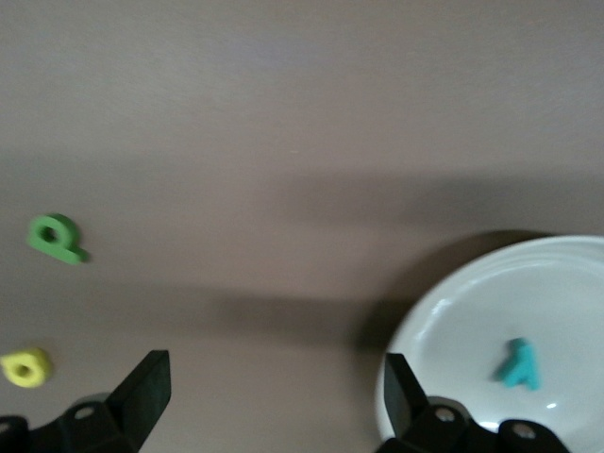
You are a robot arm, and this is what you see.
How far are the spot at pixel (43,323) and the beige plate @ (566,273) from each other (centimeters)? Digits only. 33.5
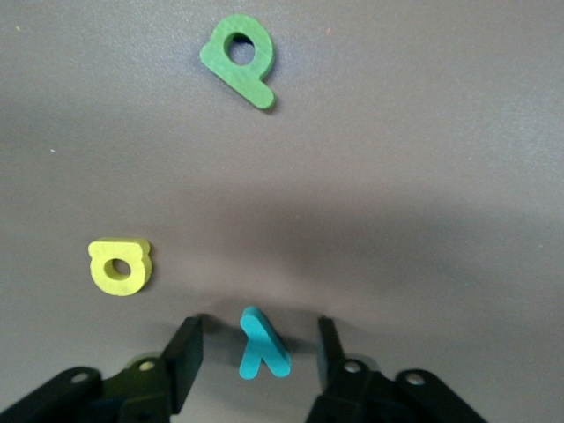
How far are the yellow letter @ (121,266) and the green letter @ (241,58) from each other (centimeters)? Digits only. 10.3
